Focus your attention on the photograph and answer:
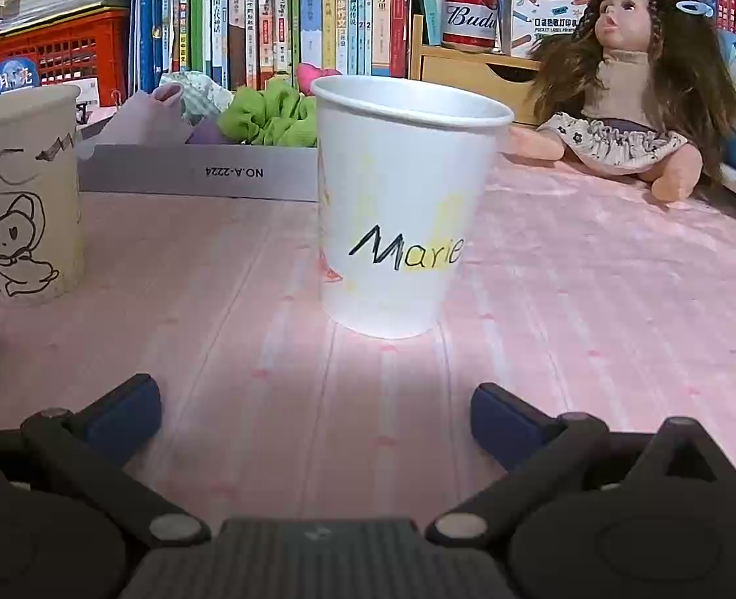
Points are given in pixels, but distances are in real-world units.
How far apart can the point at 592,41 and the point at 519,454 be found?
46.0 cm

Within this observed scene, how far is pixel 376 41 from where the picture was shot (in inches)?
21.69

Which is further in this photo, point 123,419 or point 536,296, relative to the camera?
point 536,296

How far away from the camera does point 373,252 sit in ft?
0.56

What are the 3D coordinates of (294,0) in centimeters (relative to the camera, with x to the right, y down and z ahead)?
(-8.4, -37.1, 52.6)

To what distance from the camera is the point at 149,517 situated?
58 millimetres

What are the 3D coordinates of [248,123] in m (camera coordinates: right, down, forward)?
(-0.077, -0.115, 0.298)

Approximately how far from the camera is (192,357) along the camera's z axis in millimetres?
169

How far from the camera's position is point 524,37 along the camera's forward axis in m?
0.51

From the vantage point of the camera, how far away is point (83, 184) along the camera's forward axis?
0.29 meters

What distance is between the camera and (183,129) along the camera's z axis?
31.8 centimetres

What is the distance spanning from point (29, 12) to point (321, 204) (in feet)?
1.99

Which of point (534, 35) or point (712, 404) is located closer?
point (712, 404)

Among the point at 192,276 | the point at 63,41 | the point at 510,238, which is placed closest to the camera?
the point at 192,276

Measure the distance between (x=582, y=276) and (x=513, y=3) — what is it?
1.377ft

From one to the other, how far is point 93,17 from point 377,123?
1.800 feet

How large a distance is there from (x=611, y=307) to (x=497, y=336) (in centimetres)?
7.0

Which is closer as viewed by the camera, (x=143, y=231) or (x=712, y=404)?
(x=712, y=404)

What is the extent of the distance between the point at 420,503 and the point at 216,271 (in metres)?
0.14

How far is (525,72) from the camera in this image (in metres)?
0.53

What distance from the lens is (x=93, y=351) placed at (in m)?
0.17

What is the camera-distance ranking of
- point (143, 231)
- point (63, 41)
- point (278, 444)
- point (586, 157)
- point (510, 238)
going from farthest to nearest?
point (63, 41)
point (586, 157)
point (510, 238)
point (143, 231)
point (278, 444)

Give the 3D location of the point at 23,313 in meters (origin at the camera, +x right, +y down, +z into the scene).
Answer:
(-0.152, 0.008, 0.179)
